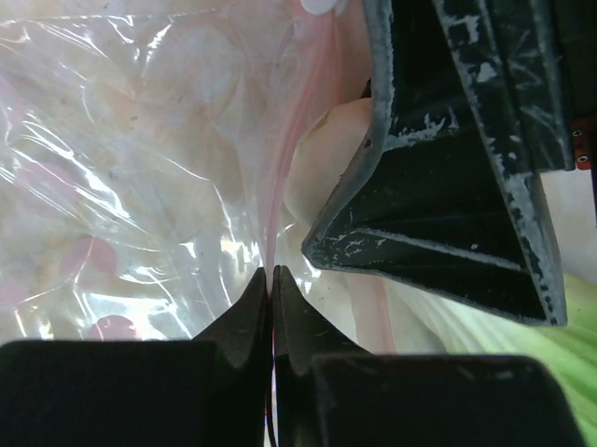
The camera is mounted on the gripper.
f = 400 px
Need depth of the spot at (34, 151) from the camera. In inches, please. 6.9 inches
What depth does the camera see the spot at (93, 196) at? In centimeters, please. 18.0 centimeters
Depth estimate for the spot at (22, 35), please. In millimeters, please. 168 millimeters
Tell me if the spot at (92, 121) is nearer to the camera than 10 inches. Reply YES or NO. YES
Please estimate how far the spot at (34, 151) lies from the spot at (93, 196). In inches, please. 1.3 inches
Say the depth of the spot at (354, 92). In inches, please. 7.3 inches
